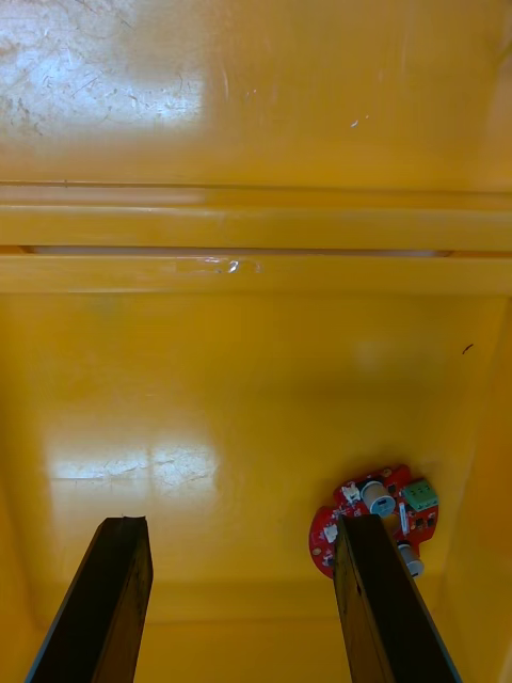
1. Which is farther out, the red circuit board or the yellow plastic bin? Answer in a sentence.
For the red circuit board versus the yellow plastic bin, the deeper object is the red circuit board.
